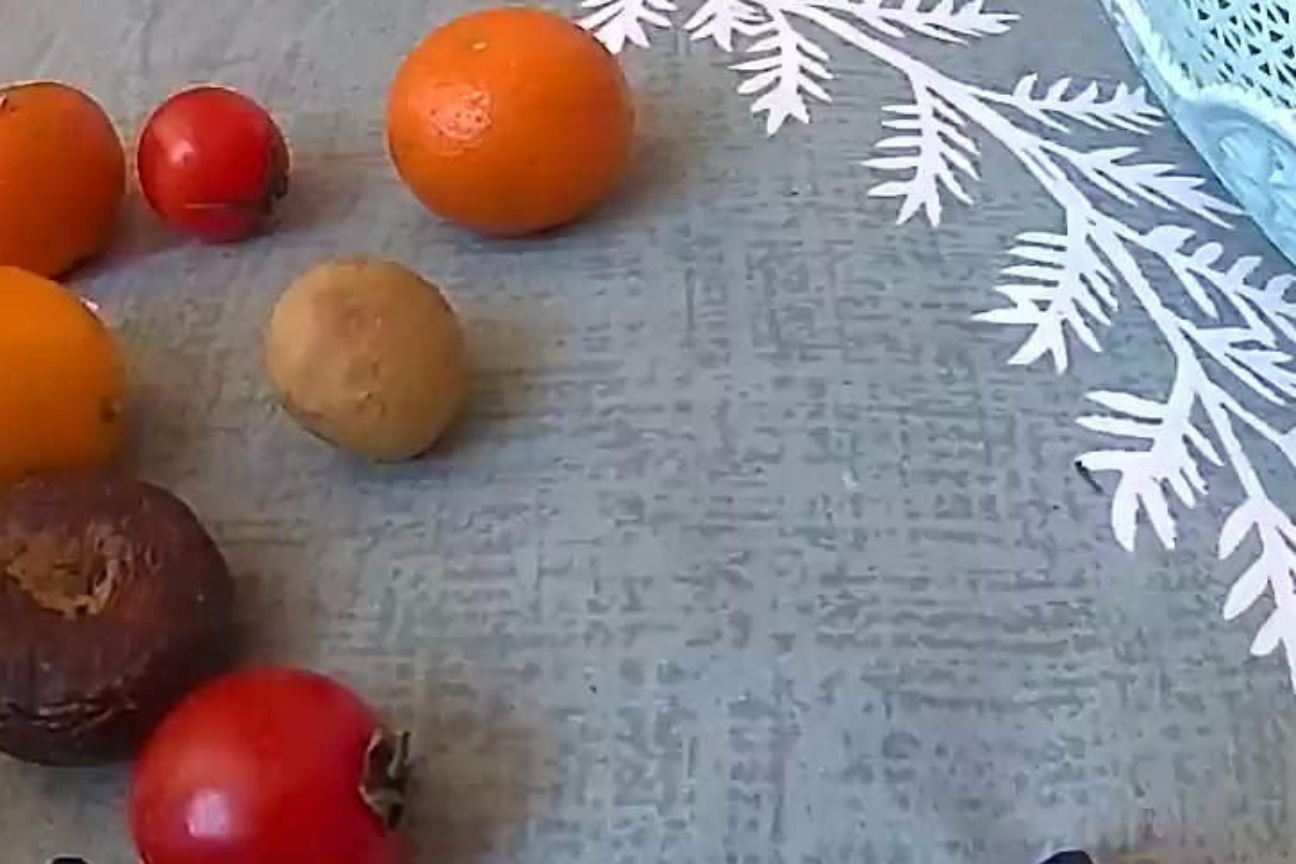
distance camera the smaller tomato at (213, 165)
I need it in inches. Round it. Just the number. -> 7
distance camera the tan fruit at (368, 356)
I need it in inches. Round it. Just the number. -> 5
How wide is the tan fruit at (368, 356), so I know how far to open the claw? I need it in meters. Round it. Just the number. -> 0.03
